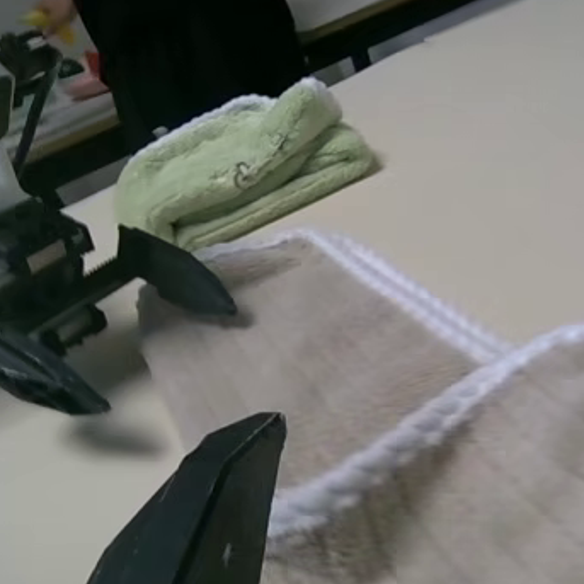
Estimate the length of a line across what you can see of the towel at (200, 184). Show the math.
Physical span: about 16.9 cm
Endpoints: (122, 222), (340, 118)
Apparent span = sqrt((340 - 122)^2 + (222 - 118)^2) = 242 px
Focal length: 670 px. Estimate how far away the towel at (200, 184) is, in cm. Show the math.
Depth = focal length * physical span / apparent span = 670 * 16.9 / 242 = 46.8 cm
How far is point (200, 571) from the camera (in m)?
0.084
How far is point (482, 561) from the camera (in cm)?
18.5
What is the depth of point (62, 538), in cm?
24.9
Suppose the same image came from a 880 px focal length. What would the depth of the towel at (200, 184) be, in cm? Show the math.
Depth = focal length * physical span / apparent span = 880 * 16.9 / 242 = 61.5 cm
